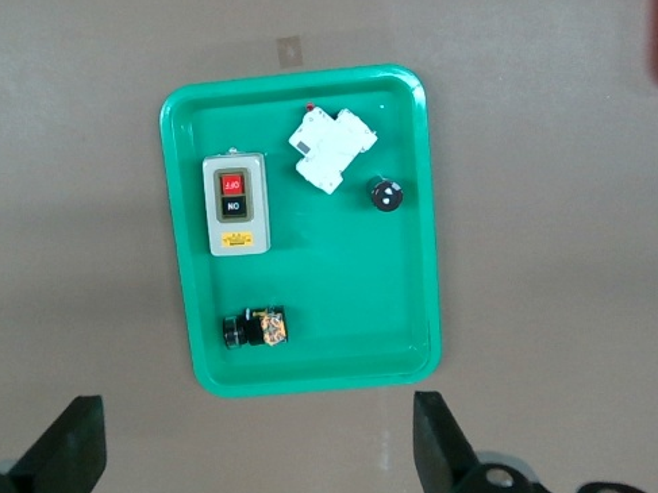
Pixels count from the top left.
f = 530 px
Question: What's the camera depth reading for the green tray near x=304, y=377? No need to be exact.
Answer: Estimated at 57 centimetres.

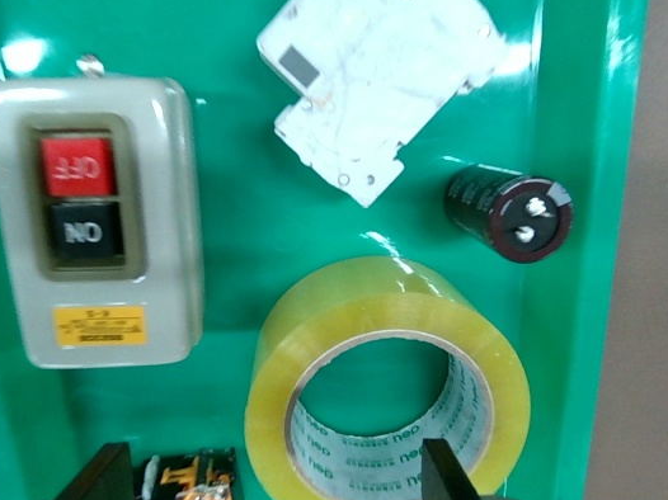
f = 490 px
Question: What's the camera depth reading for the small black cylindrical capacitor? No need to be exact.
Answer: Estimated at 17 centimetres.

